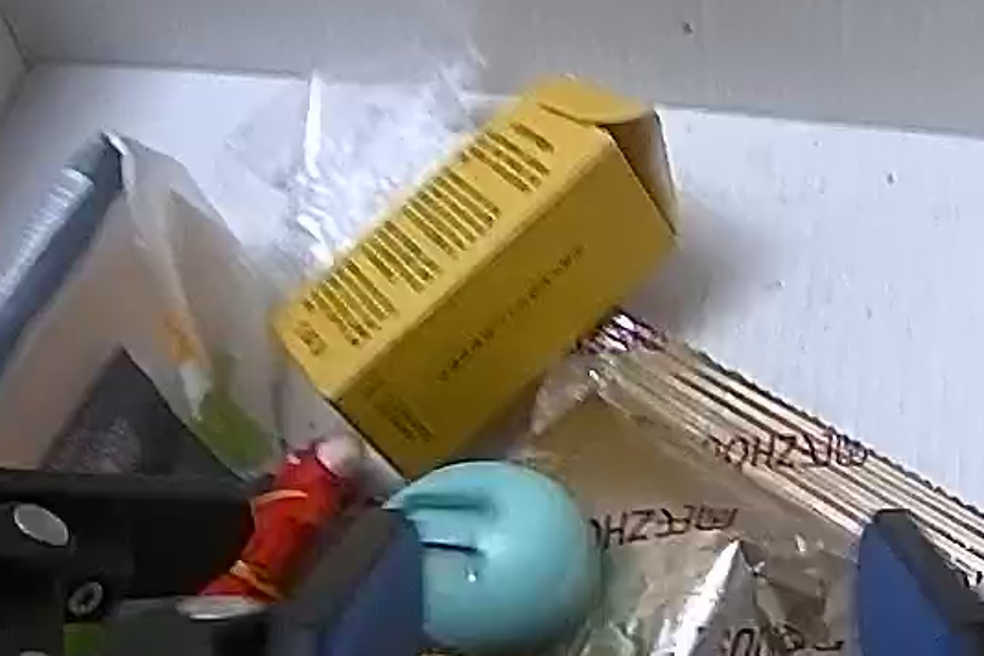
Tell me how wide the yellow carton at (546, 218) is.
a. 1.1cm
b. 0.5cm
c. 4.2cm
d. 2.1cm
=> c.
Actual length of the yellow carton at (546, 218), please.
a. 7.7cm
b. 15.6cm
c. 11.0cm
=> a.
